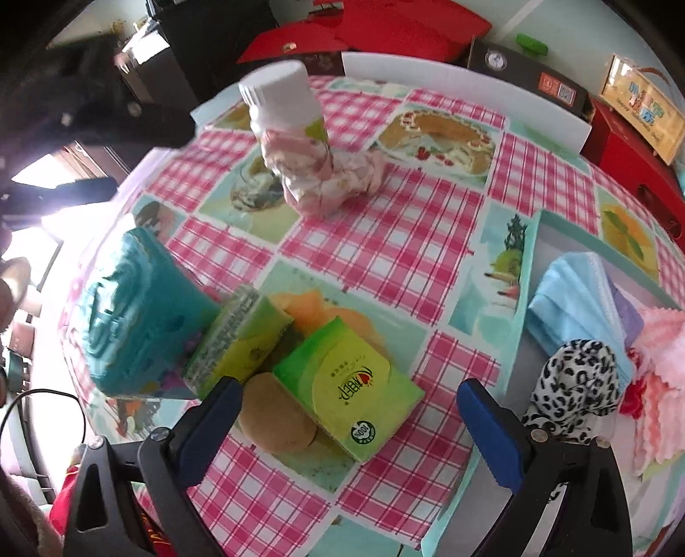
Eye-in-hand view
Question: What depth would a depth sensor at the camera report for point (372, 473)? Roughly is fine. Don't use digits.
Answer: one hundred twenty-eight millimetres

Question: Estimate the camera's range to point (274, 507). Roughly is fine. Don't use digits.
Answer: one hundred twenty-four millimetres

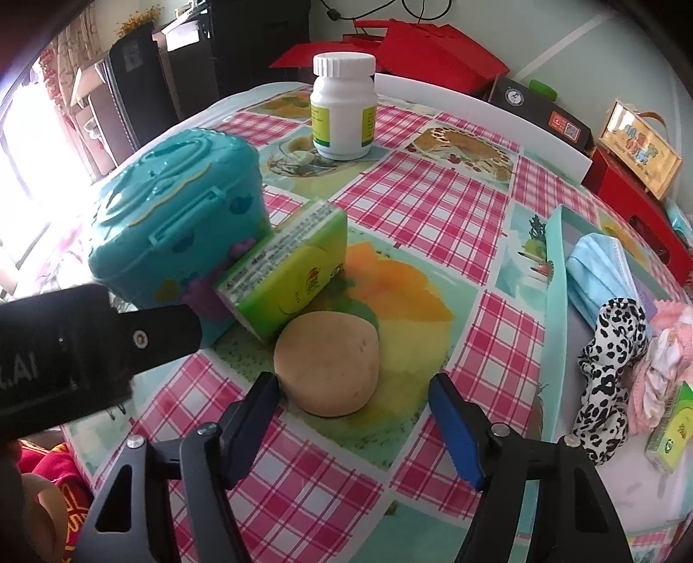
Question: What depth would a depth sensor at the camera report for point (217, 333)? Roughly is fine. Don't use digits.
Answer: one hundred twenty-eight millimetres

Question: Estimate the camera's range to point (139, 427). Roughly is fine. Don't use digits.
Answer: one hundred one millimetres

